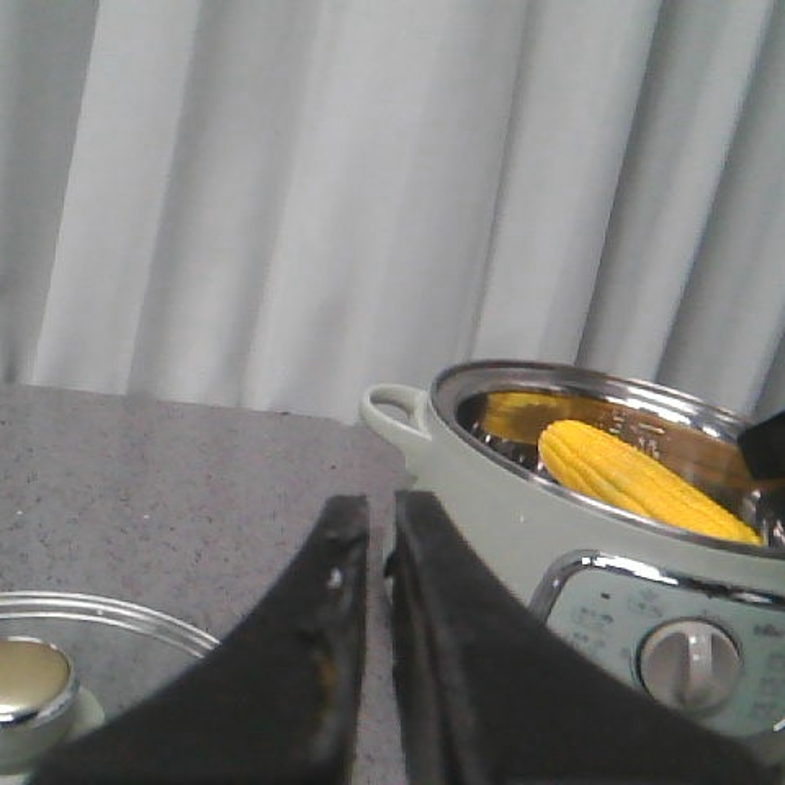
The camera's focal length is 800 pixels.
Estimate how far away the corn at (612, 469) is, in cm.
46.6
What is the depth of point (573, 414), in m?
0.55
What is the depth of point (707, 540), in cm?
33.3
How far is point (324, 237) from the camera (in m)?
0.68
